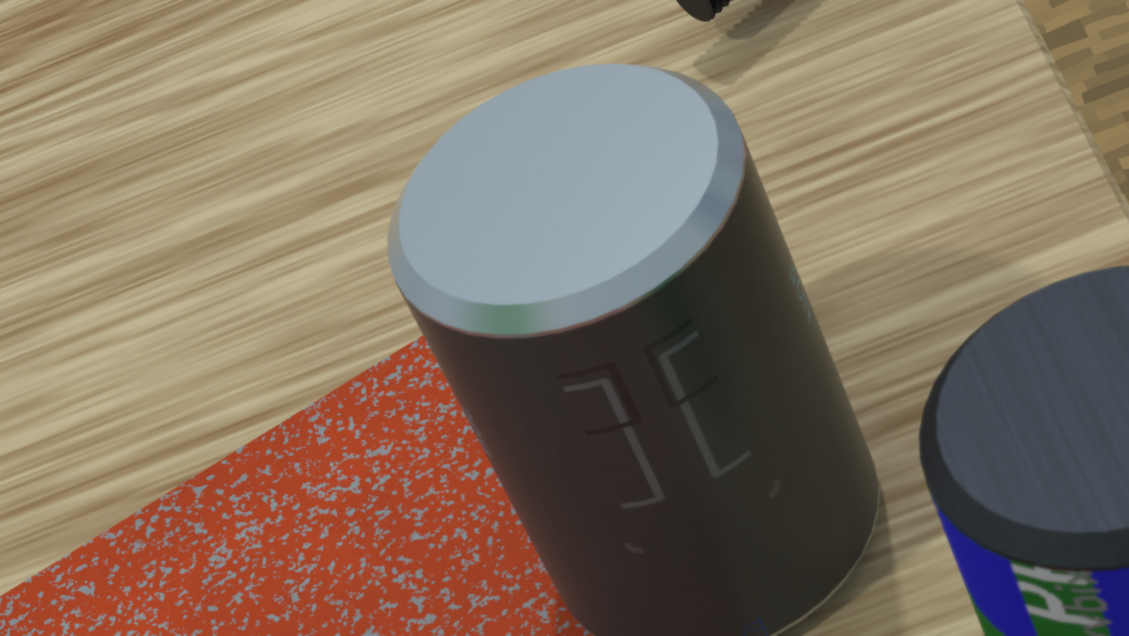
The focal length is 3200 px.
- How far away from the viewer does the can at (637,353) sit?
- approximately 60.8cm
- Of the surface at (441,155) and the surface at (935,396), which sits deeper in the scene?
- the surface at (441,155)
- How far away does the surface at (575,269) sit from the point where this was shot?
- approximately 60.5cm
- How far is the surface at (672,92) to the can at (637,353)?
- approximately 5.7cm
